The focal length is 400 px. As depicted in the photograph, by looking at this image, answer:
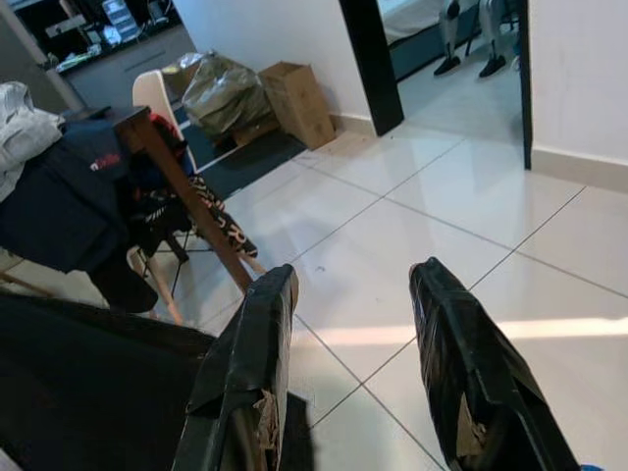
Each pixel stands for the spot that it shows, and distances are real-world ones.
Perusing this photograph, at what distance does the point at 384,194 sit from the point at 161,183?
0.803 metres

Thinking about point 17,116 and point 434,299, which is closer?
point 434,299

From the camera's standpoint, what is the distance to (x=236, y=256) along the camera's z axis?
3.631ft

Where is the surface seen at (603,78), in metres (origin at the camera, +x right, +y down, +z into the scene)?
(0.704, -0.384, 0.983)

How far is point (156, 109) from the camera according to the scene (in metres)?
1.110

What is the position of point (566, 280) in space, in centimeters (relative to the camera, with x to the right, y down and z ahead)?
(60.0, 10.8, 96.1)

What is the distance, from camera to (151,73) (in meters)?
1.097

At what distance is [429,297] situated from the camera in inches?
3.33

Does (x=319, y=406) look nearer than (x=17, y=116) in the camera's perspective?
No

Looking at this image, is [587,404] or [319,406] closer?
[587,404]

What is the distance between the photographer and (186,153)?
105.7 cm

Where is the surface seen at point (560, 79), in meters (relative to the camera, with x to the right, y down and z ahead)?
(0.651, -0.414, 1.065)

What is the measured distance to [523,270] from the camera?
1021mm

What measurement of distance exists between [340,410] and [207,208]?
0.586 m

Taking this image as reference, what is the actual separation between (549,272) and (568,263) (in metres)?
0.054

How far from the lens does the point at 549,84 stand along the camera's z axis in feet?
3.594

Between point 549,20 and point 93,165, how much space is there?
3.699ft

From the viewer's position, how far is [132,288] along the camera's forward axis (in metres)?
1.014

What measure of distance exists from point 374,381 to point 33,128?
87.0 cm

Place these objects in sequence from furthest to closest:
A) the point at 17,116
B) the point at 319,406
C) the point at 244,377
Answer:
the point at 319,406, the point at 17,116, the point at 244,377

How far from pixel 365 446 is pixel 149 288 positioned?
0.646 m

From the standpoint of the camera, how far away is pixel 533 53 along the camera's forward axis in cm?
108.2

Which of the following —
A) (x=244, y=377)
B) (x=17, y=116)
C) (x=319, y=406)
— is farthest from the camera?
(x=319, y=406)
